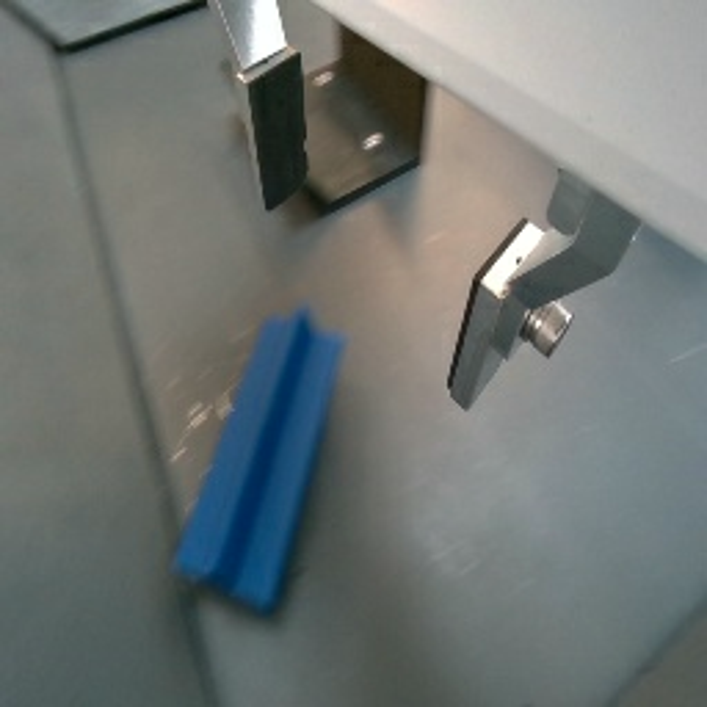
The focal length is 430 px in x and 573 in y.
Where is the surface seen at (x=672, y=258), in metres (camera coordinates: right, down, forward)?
(0.208, -0.045, 0.272)

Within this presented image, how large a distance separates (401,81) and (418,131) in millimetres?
28

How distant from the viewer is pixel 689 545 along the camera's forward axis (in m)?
0.195

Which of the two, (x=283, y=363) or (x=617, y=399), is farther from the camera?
(x=617, y=399)

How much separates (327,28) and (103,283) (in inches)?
11.13

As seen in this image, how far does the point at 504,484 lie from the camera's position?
210mm

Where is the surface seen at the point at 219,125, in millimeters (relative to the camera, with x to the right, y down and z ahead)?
(-102, -139, 348)

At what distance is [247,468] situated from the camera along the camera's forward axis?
0.175m

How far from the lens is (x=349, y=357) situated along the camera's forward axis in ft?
0.807

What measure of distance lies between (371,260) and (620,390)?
152mm

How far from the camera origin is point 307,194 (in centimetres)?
30.7

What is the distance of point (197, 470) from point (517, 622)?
0.521 ft

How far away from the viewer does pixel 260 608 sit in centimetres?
18.9

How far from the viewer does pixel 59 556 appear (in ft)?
0.526

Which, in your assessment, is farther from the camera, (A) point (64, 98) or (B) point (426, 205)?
(A) point (64, 98)

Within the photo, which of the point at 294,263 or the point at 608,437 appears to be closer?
the point at 608,437

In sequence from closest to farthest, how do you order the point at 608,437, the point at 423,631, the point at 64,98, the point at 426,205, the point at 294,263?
1. the point at 423,631
2. the point at 608,437
3. the point at 294,263
4. the point at 426,205
5. the point at 64,98

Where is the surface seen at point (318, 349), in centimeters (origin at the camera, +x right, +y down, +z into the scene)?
(-1.3, -0.1, 21.6)

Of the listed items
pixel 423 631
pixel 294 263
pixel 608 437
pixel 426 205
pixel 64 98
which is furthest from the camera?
pixel 64 98

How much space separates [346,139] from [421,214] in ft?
0.246

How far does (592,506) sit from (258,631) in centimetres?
16.1

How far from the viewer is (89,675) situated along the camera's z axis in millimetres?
146

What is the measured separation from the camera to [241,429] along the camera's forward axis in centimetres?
19.0
